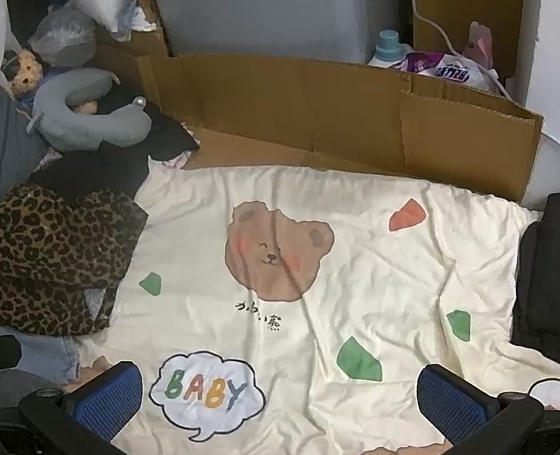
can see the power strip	no
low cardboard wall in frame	yes
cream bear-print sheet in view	yes
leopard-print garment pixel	(52, 255)
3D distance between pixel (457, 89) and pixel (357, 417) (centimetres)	54
